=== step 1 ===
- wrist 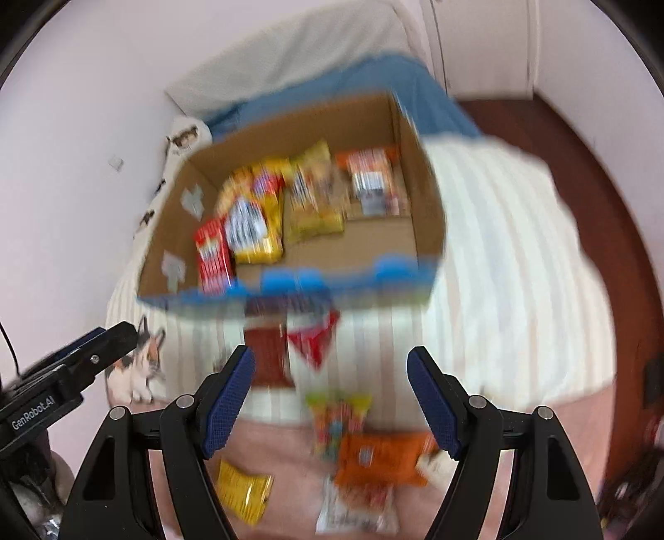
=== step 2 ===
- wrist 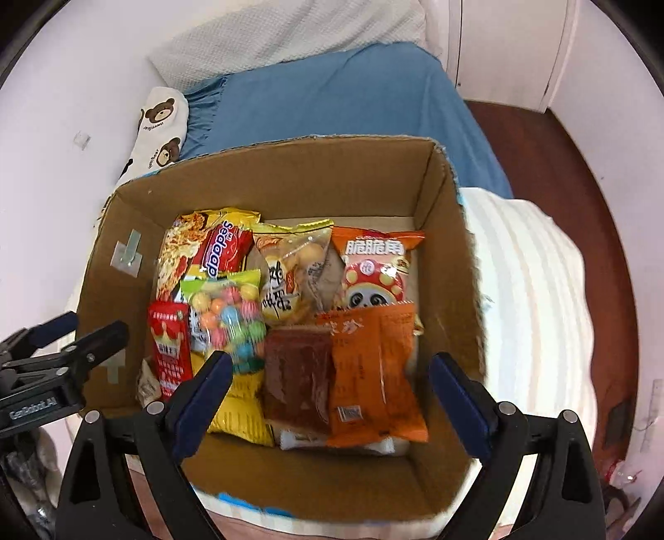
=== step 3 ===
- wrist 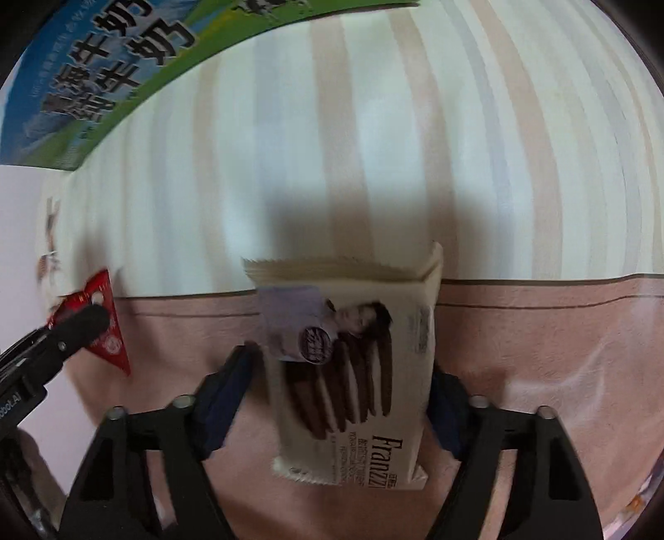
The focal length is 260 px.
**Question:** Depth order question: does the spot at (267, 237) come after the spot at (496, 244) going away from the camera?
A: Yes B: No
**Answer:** A

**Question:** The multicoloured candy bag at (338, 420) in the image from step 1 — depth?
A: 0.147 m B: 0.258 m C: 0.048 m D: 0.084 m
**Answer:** B

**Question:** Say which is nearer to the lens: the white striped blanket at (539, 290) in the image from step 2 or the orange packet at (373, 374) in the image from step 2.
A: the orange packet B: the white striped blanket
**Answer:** A

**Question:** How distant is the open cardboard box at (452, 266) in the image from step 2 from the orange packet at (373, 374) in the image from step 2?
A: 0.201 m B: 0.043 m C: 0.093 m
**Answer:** C

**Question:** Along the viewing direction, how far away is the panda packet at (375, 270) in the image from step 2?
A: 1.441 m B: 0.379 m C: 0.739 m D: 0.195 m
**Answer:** D

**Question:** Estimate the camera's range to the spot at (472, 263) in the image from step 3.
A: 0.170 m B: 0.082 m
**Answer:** B

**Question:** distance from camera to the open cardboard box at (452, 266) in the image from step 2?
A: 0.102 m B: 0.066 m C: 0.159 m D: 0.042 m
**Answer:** C

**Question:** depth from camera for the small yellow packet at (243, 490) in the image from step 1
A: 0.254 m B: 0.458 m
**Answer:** A

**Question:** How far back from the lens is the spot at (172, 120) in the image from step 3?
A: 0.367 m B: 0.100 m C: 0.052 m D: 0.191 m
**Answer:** B

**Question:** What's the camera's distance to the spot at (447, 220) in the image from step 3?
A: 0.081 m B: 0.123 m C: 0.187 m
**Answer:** A

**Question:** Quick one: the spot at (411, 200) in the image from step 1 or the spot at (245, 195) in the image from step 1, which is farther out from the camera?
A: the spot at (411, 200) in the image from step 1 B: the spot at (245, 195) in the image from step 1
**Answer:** B

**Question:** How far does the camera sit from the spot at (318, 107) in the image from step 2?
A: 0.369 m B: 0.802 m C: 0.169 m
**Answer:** B

